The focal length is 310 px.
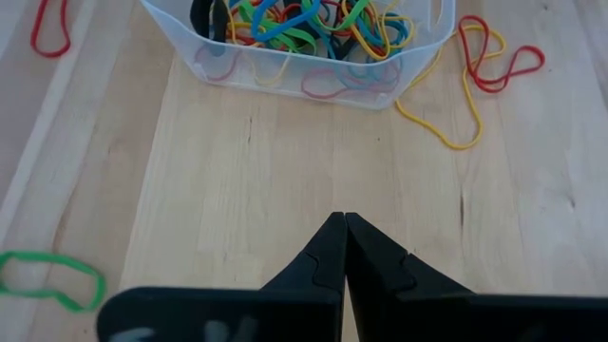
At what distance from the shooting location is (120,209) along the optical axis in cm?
21.8

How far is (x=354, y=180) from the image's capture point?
232 mm

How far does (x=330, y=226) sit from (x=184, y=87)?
0.211 meters

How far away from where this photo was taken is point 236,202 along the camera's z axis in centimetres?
22.3

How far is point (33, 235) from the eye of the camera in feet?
0.687

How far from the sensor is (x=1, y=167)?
0.224 meters

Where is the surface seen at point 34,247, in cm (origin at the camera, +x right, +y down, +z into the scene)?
(-18.5, 5.0, 20.7)

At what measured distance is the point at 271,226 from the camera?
21.8 centimetres

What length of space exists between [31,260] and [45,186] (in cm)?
5.2

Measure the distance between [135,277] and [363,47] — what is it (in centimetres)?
23.7

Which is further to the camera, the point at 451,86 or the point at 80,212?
the point at 451,86

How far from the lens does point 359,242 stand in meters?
0.082

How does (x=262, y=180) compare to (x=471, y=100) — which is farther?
(x=471, y=100)

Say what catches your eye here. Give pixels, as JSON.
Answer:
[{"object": "green band", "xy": [47, 279]}]

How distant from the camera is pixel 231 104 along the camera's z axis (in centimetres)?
24.9

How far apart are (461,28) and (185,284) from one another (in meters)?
0.315

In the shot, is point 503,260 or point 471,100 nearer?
point 503,260

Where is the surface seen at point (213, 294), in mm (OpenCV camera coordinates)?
(-11, 14, 35)
